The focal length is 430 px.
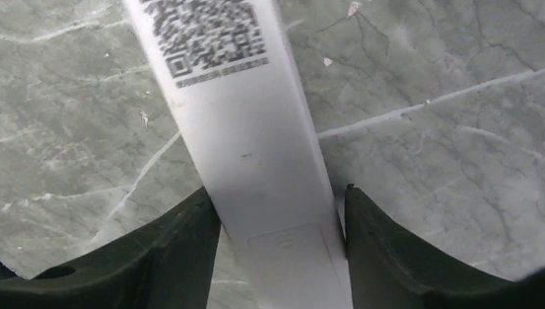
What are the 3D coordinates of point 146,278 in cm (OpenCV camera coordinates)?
(-2.3, 2.2, 7.9)

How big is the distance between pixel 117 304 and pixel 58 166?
9.9 cm

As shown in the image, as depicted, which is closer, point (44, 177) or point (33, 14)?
point (33, 14)

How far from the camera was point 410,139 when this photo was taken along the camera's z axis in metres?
0.142

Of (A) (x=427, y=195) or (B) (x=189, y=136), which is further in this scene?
(A) (x=427, y=195)

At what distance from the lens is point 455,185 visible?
0.150 meters

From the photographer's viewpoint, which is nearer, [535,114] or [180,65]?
[180,65]

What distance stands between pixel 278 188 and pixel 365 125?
0.121 ft

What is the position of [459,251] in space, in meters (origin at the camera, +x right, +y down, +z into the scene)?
(0.074, 0.038, 0.165)

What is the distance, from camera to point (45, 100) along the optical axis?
0.139 meters

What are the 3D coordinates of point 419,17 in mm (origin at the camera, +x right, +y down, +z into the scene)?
(43, -41, 123)

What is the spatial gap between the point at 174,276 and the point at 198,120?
0.137 feet

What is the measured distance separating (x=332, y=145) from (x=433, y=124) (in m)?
0.034

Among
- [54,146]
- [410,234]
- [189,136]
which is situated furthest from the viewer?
[54,146]

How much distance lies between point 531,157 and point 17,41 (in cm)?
17.1

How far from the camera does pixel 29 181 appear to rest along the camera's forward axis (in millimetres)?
154

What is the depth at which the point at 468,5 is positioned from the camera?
0.121 metres

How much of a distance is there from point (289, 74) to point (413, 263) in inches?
2.21

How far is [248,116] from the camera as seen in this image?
0.117 metres

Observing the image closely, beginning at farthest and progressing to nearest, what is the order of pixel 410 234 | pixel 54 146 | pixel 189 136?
pixel 54 146, pixel 189 136, pixel 410 234

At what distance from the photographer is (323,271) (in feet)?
0.467

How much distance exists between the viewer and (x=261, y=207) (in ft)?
0.430

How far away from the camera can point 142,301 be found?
3.04 inches
